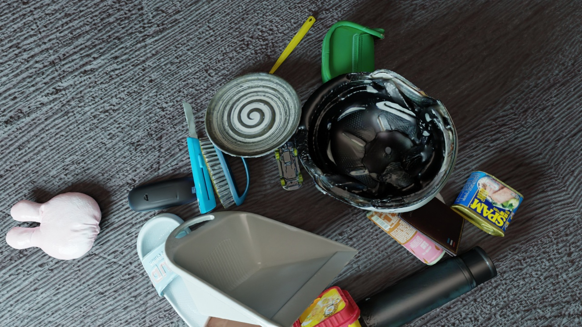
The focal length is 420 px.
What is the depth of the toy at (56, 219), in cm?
75.0
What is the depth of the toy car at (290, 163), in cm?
77.9
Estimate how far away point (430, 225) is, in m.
0.74
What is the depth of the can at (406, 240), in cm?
76.5
